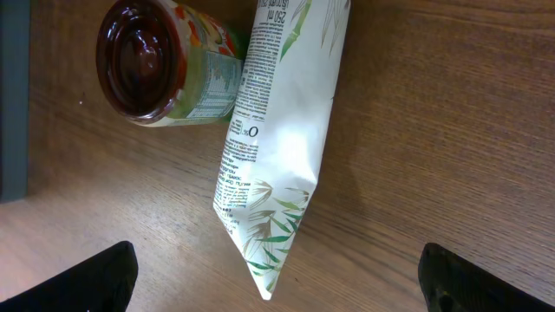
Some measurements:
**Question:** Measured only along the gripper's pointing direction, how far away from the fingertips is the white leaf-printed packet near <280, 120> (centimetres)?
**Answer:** About 7.7 centimetres along the axis.

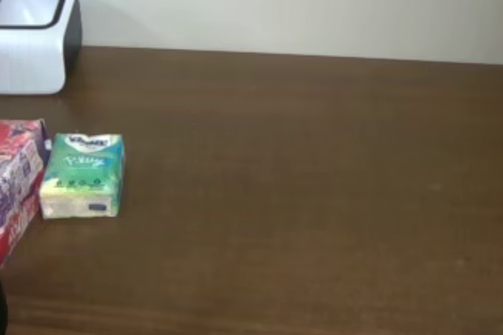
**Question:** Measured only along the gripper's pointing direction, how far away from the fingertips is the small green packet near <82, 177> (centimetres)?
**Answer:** About 22.9 centimetres along the axis.

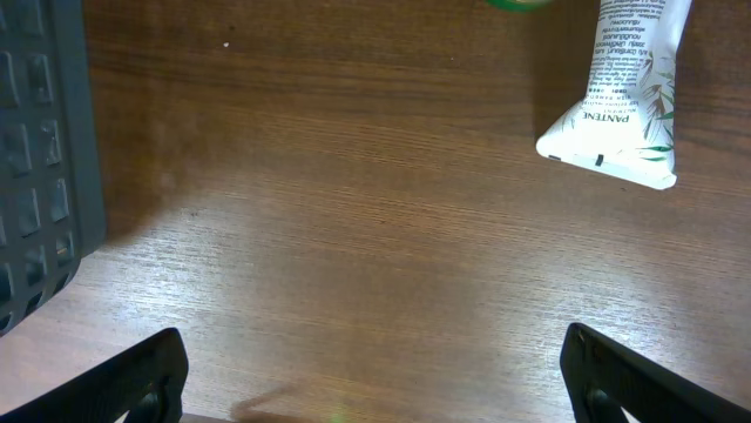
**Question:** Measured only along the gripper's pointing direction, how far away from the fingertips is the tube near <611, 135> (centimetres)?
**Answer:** About 13.1 centimetres along the axis.

